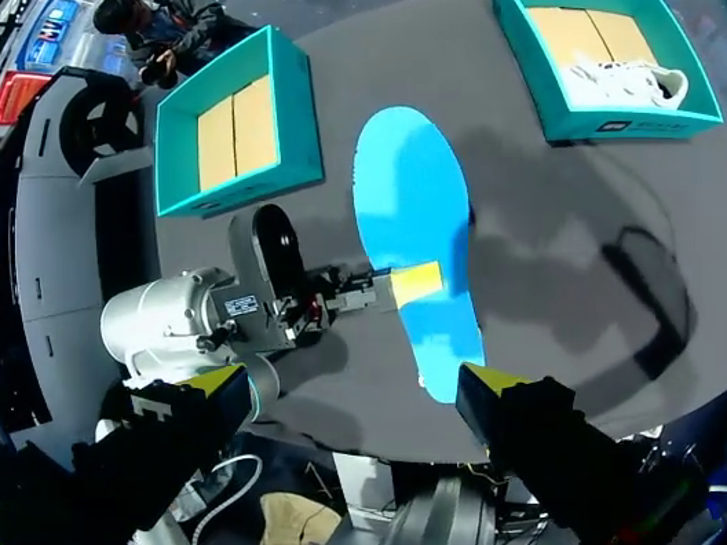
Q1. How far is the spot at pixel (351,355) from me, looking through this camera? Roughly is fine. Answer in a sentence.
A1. That's 56 cm.

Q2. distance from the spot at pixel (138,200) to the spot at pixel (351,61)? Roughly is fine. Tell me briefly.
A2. Roughly 255 cm in a straight line.

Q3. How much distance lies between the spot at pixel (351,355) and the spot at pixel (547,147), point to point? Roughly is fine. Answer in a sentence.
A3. It comes to 52 cm.

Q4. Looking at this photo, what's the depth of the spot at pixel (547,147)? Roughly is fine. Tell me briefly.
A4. Somewhere near 38 cm.

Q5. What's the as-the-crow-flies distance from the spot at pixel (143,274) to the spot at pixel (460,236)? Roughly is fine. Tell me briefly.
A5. Just about 278 cm.

